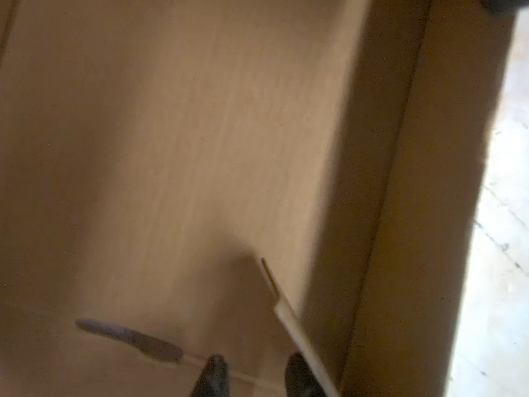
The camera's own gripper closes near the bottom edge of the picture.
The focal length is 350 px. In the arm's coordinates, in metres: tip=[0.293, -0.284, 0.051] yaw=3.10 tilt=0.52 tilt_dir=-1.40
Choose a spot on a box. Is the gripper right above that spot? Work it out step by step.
Box: pixel (98, 87)
Where the gripper would land: (265, 331)
Offset right in the picture ~ -0.062 m
Offset up in the picture ~ 0.085 m
Picture right, in the arm's axes = (cos(yaw), sin(yaw)) = (cos(3.10), sin(3.10)) = (-0.999, 0.042)
Picture up, in the arm's axes = (-sin(yaw), cos(yaw)) = (-0.042, -0.999)
Move = offset right * picture right + offset up * picture up = -0.062 * (-0.999, 0.042) + 0.085 * (-0.042, -0.999) = (0.058, -0.088) m
Goal = tip + move = (0.293, -0.284) + (0.058, -0.088) = (0.351, -0.372) m
Distance to move = sqrt(0.058**2 + (-0.088)**2) = 0.105 m
Lined up (within 0.02 m)? 0.105 >= 0.02, so no
